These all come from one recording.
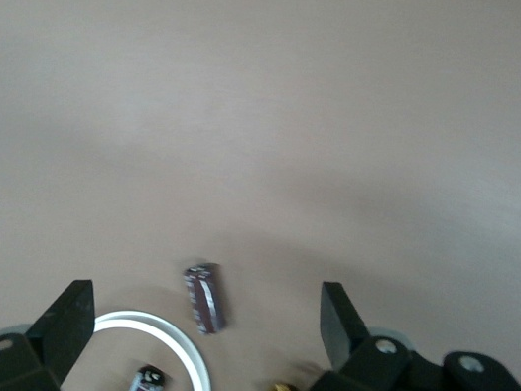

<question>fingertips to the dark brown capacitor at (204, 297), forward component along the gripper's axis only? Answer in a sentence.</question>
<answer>Only counting the approach direction, the dark brown capacitor at (204, 297) is forward of the fingertip plane by 19.5 centimeters.</answer>
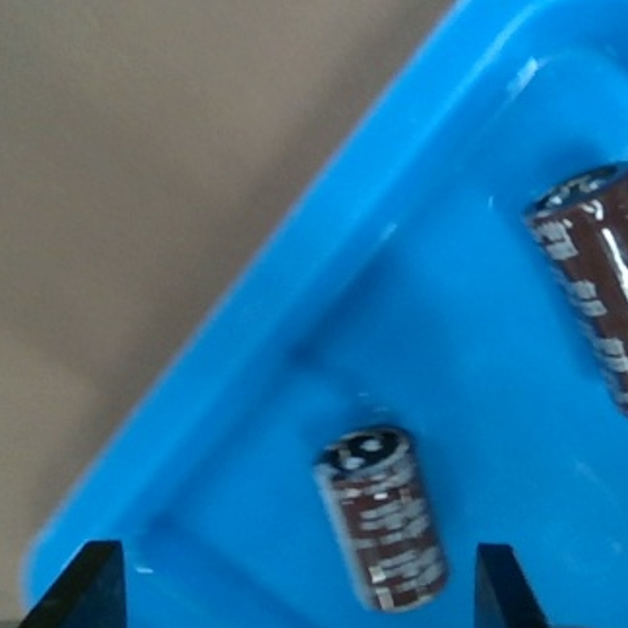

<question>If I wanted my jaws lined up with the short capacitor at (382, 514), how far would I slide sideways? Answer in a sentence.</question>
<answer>Seen from the wrist camera, the short capacitor at (382, 514) is offset from the fingertips by 2.0 centimeters to the right.</answer>
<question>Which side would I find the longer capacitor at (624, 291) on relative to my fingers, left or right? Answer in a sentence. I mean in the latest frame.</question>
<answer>With respect to the fingers, the longer capacitor at (624, 291) is located on the right.</answer>
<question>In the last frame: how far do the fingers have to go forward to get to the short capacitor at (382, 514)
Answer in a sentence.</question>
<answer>The remaining forward travel before the fingers are even with the short capacitor at (382, 514) is 4.0 centimeters.</answer>
